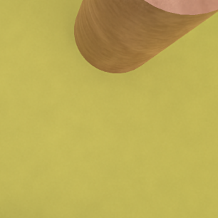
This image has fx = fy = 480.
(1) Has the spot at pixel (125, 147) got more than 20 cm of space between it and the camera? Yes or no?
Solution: No
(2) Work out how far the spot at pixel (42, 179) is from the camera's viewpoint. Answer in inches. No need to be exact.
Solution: 5 in
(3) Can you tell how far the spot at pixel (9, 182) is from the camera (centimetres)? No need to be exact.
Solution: 13 cm
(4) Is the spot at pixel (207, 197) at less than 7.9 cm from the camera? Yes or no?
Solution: No
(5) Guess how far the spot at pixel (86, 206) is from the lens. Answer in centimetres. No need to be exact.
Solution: 14 cm
